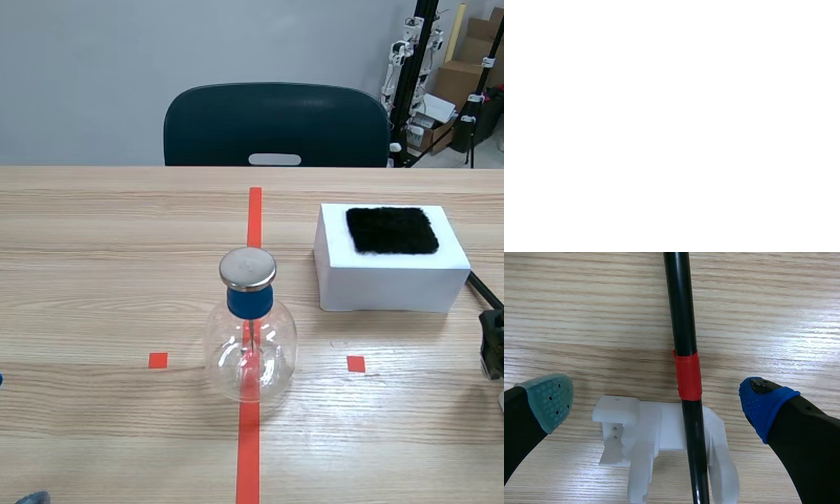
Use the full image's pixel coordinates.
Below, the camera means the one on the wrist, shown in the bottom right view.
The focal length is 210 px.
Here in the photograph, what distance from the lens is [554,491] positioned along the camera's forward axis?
0.199 metres

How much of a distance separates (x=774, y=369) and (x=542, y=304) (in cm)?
16.0

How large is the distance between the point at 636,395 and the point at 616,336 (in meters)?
0.047

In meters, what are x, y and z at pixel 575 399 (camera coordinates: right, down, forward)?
(-0.075, 0.017, 0.154)

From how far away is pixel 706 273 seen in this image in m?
0.120

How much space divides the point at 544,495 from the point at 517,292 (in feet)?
0.621

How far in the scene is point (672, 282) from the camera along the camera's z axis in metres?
0.090

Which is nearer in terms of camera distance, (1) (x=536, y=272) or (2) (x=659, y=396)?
(1) (x=536, y=272)

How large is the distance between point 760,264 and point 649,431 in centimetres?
12.1

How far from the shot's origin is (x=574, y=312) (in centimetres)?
12.8

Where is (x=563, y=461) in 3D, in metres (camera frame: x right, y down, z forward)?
(-0.100, 0.076, 0.182)

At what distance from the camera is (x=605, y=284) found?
12.1 cm

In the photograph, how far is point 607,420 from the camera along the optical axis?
135mm

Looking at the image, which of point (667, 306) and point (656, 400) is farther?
point (656, 400)

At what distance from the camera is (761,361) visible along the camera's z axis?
0.144m

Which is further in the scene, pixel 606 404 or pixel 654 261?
pixel 606 404

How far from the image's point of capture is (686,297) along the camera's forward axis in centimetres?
9.1
